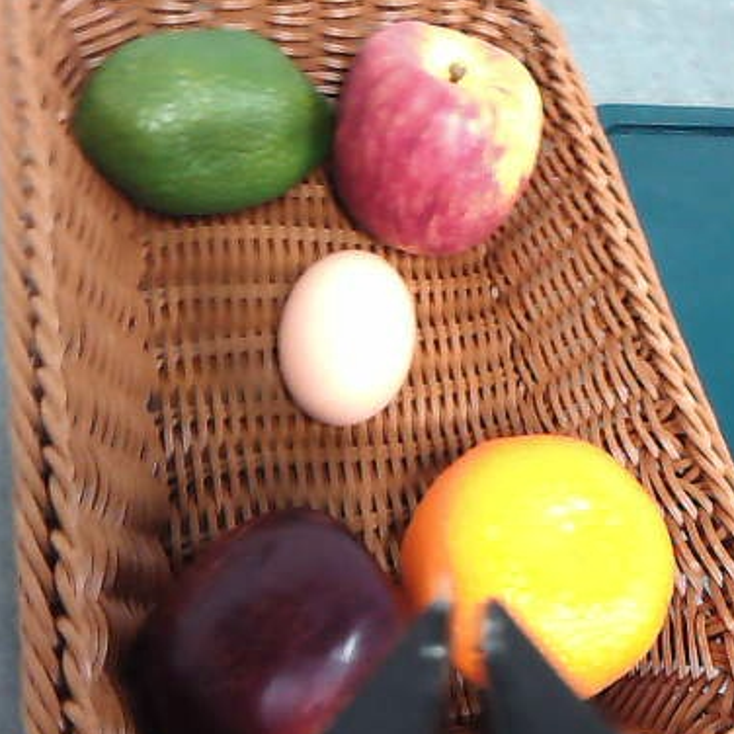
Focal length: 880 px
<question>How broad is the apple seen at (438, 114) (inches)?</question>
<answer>about 2.7 inches</answer>
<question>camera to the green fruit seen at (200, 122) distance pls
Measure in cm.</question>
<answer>about 27.7 centimeters</answer>
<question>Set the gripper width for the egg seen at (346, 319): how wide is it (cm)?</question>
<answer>about 4.3 centimeters</answer>
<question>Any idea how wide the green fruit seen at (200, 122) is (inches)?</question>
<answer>about 2.7 inches</answer>
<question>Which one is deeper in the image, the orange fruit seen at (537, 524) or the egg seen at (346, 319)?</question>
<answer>the egg</answer>
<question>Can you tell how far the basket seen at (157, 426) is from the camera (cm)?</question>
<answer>about 27.9 centimeters</answer>
